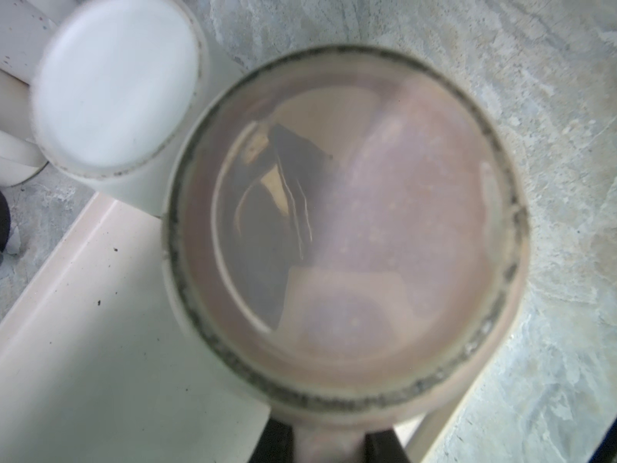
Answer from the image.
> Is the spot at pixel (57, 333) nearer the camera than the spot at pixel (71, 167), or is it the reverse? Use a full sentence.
Of the spot at pixel (71, 167) and the spot at pixel (57, 333), the one nearer the lens is the spot at pixel (71, 167).
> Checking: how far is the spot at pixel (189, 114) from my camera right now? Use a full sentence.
The spot at pixel (189, 114) sits 8.6 cm from the camera.
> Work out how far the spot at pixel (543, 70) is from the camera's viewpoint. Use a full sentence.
Seen from the camera, the spot at pixel (543, 70) lies at a depth of 16.4 cm.
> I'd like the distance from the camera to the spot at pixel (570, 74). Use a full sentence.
The distance between the camera and the spot at pixel (570, 74) comes out to 16.0 cm.
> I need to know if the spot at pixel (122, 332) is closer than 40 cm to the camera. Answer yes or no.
yes
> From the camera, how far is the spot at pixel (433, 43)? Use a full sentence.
The spot at pixel (433, 43) sits 18.2 cm from the camera.
